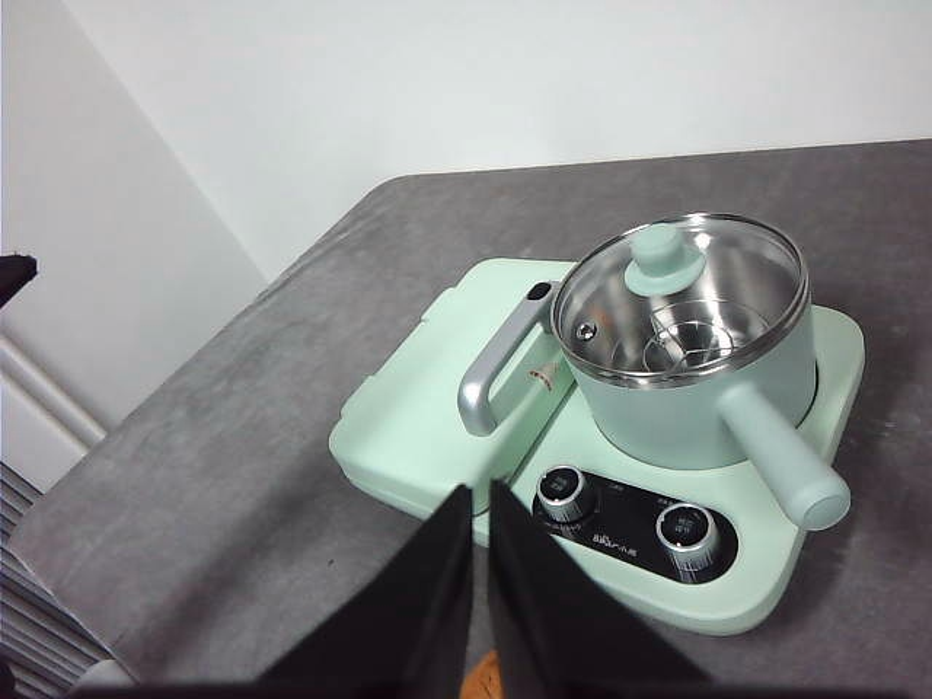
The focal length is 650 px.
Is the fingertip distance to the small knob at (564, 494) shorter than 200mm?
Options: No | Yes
No
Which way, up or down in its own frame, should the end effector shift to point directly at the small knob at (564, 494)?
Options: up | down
down
